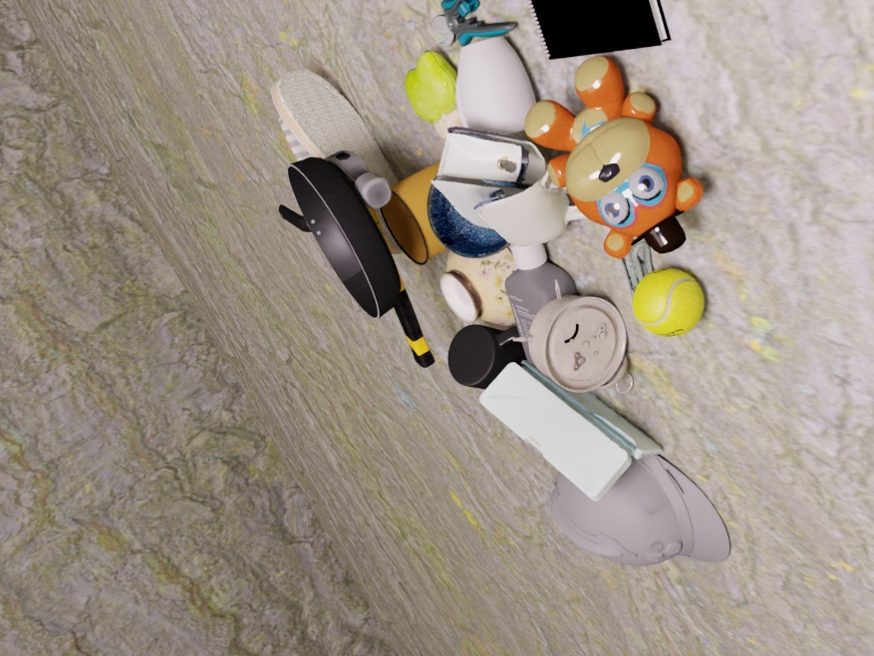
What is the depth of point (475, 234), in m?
0.989
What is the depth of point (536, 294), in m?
1.036
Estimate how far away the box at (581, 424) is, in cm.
108.1
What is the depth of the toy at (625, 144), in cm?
78.6
